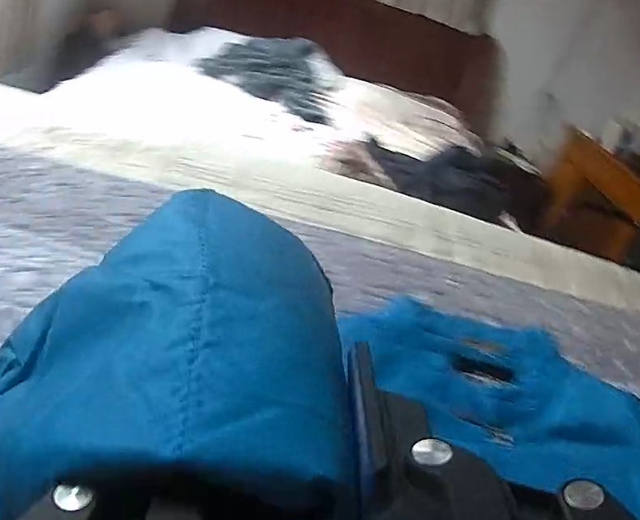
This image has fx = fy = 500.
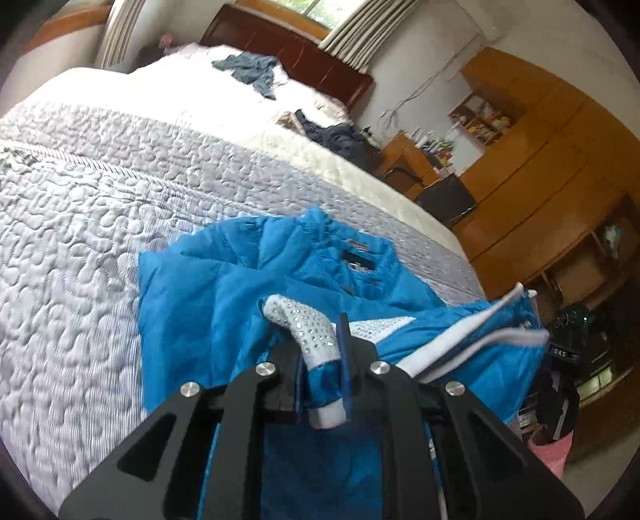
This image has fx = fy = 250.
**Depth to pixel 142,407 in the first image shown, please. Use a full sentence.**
Looking through the camera, pixel 142,407 in the first image shown is about 3.0 inches away.

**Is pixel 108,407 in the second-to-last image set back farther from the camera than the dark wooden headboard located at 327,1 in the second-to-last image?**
no

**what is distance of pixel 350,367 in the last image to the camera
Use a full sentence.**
Pixel 350,367 in the last image lies at roughly 3.0 inches from the camera.

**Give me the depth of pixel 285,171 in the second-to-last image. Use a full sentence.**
Pixel 285,171 in the second-to-last image is at a depth of 27.6 inches.

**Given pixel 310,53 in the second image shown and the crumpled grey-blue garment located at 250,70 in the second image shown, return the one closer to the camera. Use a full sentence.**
In the depth comparison of pixel 310,53 in the second image shown and the crumpled grey-blue garment located at 250,70 in the second image shown, the closer one is the crumpled grey-blue garment located at 250,70 in the second image shown.

